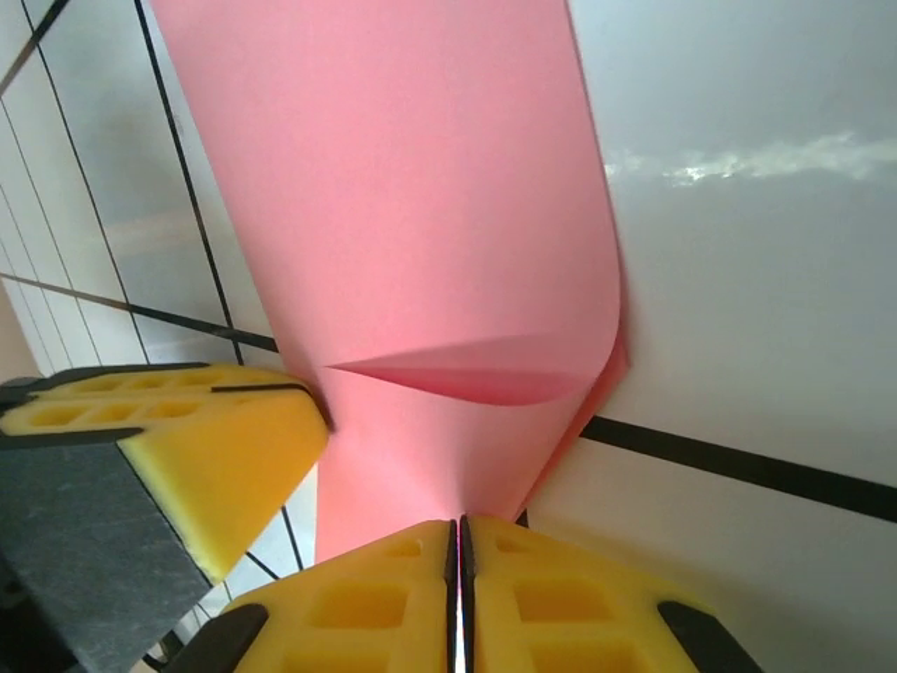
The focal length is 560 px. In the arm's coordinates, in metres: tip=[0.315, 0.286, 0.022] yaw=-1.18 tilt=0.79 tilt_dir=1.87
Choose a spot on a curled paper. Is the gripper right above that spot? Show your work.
Curled paper: at (407, 211)
Going straight down, the gripper lands at: (490, 524)
Gap right in the image ≈ -0.017 m
Gap up in the image ≈ 0.053 m
Image right, in the arm's axes = (cos(yaw), sin(yaw)) = (cos(-1.18), sin(-1.18)) = (0.381, -0.925)
Image up, in the arm's axes = (-sin(yaw), cos(yaw)) = (0.925, 0.381)
Move = gap right × image right + gap up × image up = -0.017 × (0.381, -0.925) + 0.053 × (0.925, 0.381) = (0.043, 0.036) m
Goal = tip + move = (0.315, 0.286) + (0.043, 0.036) = (0.358, 0.322) m
Length of the move = √(0.043² + 0.036²) = 0.056 m
Lined up (within 0.02 m)? 0.056 ≥ 0.02, so no
